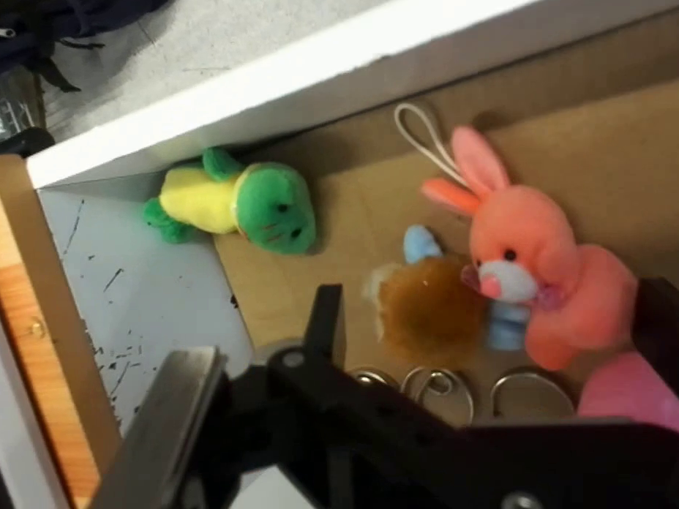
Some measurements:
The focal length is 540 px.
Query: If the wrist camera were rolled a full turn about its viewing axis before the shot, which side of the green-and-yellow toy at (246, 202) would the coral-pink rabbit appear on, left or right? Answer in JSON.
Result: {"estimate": "right"}
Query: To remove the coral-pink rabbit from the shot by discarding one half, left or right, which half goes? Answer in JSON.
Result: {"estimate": "right"}
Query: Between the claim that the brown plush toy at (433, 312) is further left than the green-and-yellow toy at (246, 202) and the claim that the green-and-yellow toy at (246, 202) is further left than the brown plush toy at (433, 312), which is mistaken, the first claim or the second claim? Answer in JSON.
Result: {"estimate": "the first claim"}
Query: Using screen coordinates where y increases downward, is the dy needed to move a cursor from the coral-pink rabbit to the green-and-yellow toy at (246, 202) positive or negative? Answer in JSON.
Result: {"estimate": "negative"}
